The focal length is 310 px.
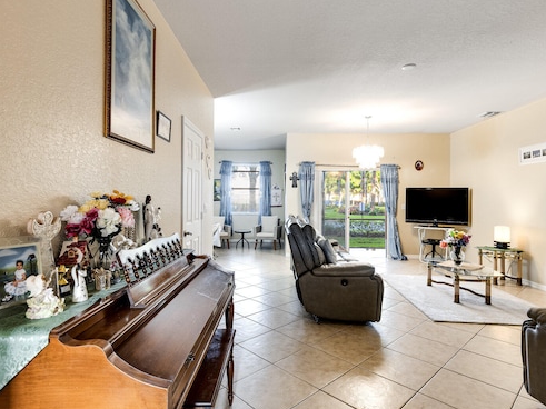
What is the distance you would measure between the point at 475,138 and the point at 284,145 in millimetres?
4275

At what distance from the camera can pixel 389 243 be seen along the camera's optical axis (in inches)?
273

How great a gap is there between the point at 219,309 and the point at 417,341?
2.16m

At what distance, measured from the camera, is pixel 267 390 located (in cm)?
213

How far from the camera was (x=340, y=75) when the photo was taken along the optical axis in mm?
3631

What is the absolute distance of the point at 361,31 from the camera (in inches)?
106

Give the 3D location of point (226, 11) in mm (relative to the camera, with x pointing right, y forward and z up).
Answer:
(-366, 2361, 1498)

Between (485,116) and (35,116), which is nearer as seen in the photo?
(35,116)

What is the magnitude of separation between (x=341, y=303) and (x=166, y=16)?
311cm

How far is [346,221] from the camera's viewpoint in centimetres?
712

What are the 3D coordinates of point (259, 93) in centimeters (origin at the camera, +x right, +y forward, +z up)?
(-19, 428, 154)

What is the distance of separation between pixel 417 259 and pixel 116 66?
678 centimetres

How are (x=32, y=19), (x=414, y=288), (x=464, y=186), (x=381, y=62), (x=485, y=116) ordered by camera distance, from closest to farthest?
(x=32, y=19), (x=381, y=62), (x=414, y=288), (x=485, y=116), (x=464, y=186)

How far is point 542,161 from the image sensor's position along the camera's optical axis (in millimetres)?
4621

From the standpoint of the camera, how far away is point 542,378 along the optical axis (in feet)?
6.30

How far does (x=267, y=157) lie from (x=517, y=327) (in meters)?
7.02

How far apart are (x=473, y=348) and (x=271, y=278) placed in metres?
2.94

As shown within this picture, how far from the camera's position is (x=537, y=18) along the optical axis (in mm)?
2492

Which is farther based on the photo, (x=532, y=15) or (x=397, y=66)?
(x=397, y=66)

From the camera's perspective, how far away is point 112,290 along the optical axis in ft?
4.15

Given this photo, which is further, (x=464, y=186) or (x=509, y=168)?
(x=464, y=186)

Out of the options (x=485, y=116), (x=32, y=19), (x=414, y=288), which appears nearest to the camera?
(x=32, y=19)

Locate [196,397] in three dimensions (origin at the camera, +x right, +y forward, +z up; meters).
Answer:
(-0.32, 1.31, -0.81)
